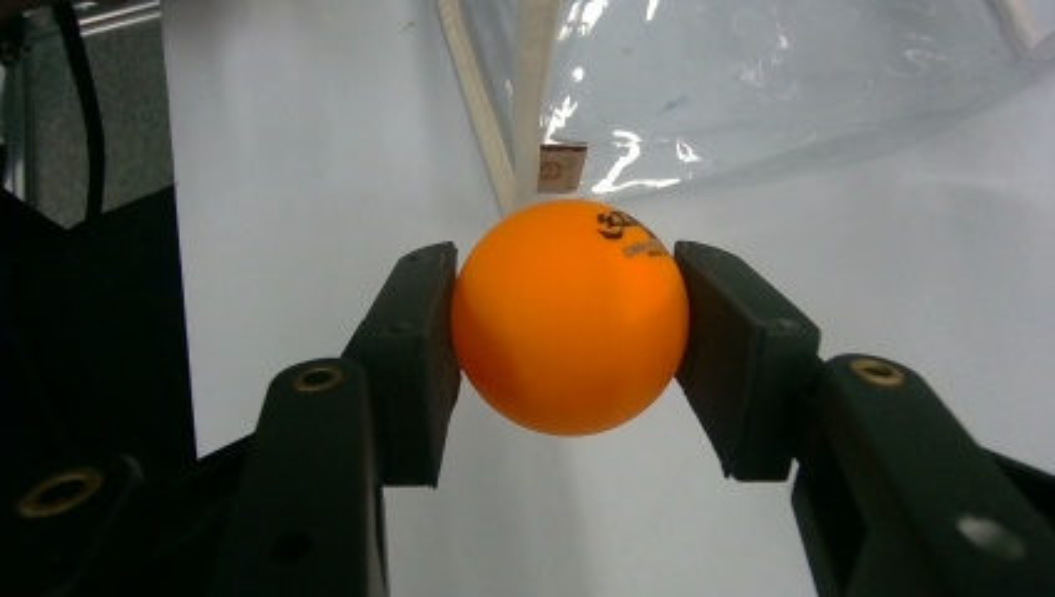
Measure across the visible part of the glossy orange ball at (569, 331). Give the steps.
Real size: about 4.3 cm
Edges: (569, 200), (569, 434)
Size in pixels = 434 - 200 = 234 px
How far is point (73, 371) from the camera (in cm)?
36.2
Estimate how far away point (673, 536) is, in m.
0.217
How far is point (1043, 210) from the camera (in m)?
0.226
